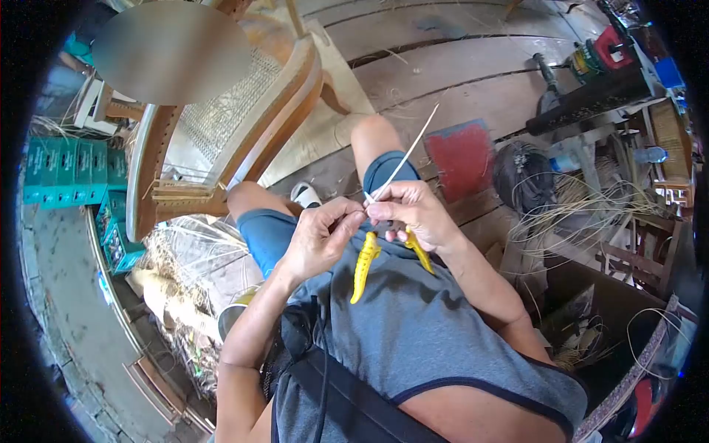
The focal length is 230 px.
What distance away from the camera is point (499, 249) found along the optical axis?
836 millimetres

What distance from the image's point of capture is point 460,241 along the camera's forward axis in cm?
27.8

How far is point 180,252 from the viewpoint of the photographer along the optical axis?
0.94 meters

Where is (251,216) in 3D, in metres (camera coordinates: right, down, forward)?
(-0.230, -0.013, 0.428)

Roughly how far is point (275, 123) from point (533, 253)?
1089 mm

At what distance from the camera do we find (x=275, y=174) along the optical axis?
889 mm

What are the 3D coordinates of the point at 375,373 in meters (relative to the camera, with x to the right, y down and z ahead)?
(0.012, 0.156, 0.198)

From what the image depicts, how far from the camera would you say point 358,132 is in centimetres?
44.6

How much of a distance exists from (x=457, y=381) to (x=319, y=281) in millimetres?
325

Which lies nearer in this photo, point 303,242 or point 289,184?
point 303,242

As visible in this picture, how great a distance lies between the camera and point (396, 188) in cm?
29.3

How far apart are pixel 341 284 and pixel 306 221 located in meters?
0.14

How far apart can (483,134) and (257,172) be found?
90.5 centimetres

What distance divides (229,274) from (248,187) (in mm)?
697

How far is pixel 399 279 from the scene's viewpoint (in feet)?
1.17

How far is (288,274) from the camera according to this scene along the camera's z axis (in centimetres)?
27.0

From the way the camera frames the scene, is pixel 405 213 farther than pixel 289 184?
No

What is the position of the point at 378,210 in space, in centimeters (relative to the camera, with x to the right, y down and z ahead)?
(2.0, -1.4, 28.7)

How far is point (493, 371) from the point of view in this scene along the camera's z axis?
0.16 meters

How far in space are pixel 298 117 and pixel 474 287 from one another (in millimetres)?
536
